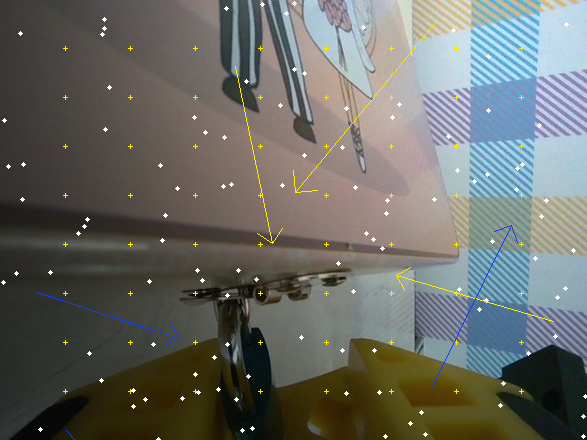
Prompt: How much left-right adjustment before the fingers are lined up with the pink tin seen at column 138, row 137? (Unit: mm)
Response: 19 millimeters to the left

